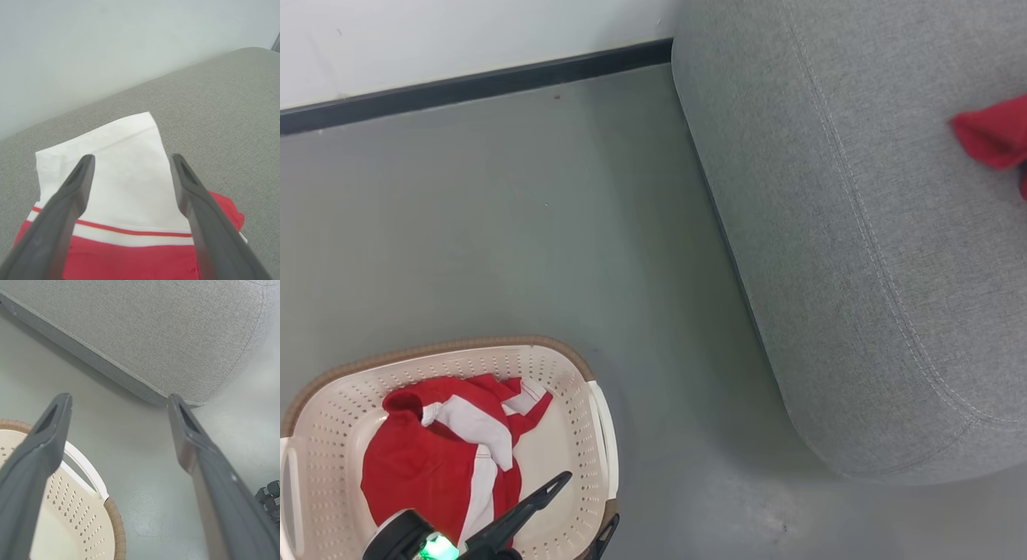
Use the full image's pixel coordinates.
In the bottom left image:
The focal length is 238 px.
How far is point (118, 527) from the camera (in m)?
0.24
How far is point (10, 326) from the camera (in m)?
0.57
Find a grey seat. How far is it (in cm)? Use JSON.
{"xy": [147, 303], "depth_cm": 33.7}
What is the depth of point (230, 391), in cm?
63.9
